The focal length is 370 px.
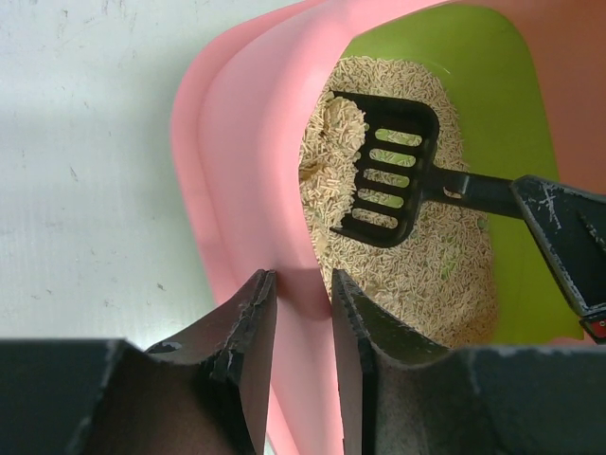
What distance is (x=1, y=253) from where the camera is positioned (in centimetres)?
22.0

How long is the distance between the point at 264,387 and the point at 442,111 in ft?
0.992

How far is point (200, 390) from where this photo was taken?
49mm

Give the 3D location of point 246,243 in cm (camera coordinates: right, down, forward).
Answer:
(-2.5, 0.5, 16.4)

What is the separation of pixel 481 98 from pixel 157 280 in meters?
0.295

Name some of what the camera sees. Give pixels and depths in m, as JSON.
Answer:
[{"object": "scoop", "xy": [383, 171], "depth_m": 0.265}]

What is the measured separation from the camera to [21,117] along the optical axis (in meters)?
0.220

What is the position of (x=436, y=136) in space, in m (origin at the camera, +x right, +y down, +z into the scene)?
(0.089, -0.063, 0.246)

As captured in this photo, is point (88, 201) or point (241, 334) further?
point (88, 201)

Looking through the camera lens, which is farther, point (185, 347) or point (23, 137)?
point (23, 137)

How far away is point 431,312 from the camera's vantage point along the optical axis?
1.072ft

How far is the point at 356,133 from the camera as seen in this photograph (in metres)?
0.267

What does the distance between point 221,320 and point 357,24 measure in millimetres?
122

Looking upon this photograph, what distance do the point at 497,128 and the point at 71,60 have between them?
32.1cm

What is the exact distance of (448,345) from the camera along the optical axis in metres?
0.340

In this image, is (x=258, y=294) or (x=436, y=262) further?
(x=436, y=262)

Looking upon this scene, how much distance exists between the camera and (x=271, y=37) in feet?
0.481

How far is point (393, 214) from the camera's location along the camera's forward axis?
0.258 metres
